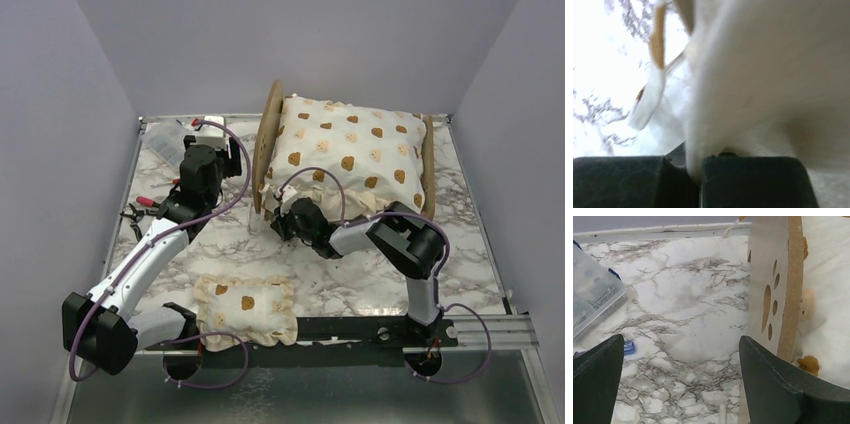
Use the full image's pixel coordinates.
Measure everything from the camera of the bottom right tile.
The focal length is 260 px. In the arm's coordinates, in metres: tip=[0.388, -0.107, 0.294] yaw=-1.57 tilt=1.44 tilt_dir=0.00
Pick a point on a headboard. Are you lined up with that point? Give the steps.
Headboard: pixel (776, 265)
Where the gripper would land if lowered straight down: (688, 423)
Offset right in the picture ≈ 0.088 m
Offset up in the picture ≈ 0.109 m
Picture right, in the arm's axes = (cos(yaw), sin(yaw)) = (cos(-1.57), sin(-1.57)) = (0.001, -1.000)
Picture up, in the arm's axes = (-sin(yaw), cos(yaw)) = (1.000, 0.001)
Move = offset right × picture right + offset up × picture up = 0.088 × (0.001, -1.000) + 0.109 × (1.000, 0.001) = (0.109, -0.088) m
Goal = tip + move = (0.388, -0.107) + (0.109, -0.088) = (0.497, -0.195) m
Distance to move = √(0.109² + (-0.088)²) = 0.140 m
Lined up (within 0.02 m)? 0.140 ≥ 0.02, so no
